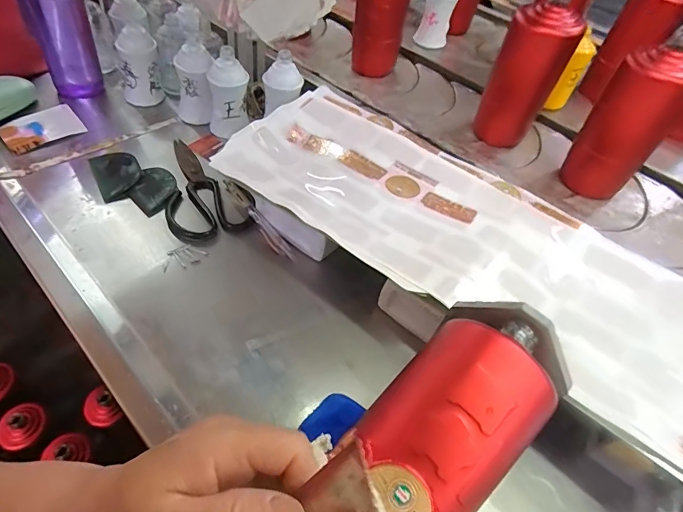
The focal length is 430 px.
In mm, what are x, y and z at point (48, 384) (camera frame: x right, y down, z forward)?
(-638, 279, 878)

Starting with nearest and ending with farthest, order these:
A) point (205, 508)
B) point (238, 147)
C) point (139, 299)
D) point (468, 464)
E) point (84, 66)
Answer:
point (205, 508) → point (468, 464) → point (139, 299) → point (238, 147) → point (84, 66)

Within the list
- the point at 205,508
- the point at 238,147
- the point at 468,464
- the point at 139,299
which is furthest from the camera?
the point at 238,147

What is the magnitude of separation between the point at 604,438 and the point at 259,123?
0.472 meters

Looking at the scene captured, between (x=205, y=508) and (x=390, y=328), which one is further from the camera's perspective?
(x=390, y=328)

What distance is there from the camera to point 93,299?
1.316ft

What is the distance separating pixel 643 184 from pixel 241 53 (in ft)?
1.891

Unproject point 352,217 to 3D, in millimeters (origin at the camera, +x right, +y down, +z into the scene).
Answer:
(10, -41, 457)

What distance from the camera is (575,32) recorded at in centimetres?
53.0

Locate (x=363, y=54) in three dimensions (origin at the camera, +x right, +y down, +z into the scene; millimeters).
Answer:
(33, -332, 708)

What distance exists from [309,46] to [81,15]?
377 mm

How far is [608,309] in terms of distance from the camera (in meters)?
0.428

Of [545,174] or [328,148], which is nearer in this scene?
[328,148]

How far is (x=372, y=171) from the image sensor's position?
0.522 m

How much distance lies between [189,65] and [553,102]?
54.3 cm

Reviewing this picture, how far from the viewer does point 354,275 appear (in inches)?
19.07

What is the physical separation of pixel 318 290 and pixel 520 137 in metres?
0.392

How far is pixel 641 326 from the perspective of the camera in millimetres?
424

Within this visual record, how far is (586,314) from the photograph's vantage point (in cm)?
41.9

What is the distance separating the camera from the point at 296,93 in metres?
0.587

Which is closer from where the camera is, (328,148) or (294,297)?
(294,297)

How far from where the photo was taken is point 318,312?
451 mm

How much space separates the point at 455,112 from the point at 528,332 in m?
0.470
